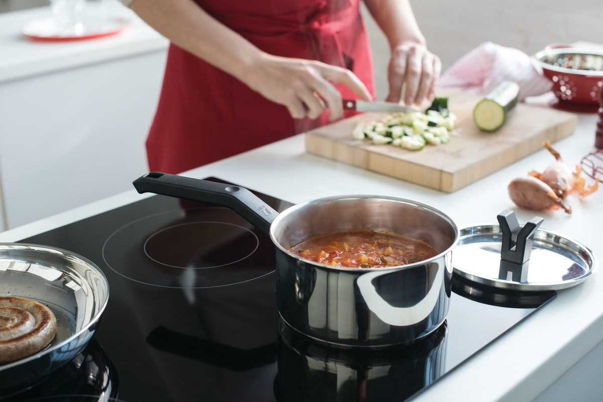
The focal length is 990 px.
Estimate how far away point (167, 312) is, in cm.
103.6
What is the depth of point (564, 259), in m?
1.11
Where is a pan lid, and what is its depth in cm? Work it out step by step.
Location: (521, 257)
Edge pixels: (455, 248), (597, 265)
Span in the image = √((597 - 455)² + (265 - 248)²) = 143 px
Physical span ≈ 15.8 cm
Depth = focal length × physical span / span in the image = 990 × 15.8 / 143 = 109.4 cm
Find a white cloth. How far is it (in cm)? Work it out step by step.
Location: (495, 72)
Edge pixels: (446, 69), (551, 82)
Span in the image = √((551 - 446)² + (82 - 69)²) = 106 px
Physical span ≈ 18.7 cm
Depth = focal length × physical span / span in the image = 990 × 18.7 / 106 = 174.7 cm
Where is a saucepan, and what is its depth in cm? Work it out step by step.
Location: (343, 288)
Edge pixels: (140, 177), (446, 307)
Span in the image = √((446 - 140)² + (307 - 177)²) = 332 px
Physical span ≈ 32.4 cm
Depth = focal length × physical span / span in the image = 990 × 32.4 / 332 = 96.6 cm
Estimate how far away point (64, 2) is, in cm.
230.0
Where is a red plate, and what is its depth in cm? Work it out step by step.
Location: (73, 32)
Edge pixels: (21, 31), (129, 23)
Span in the image = √((129 - 21)² + (31 - 23)²) = 108 px
Physical span ≈ 24.8 cm
Depth = focal length × physical span / span in the image = 990 × 24.8 / 108 = 227.3 cm
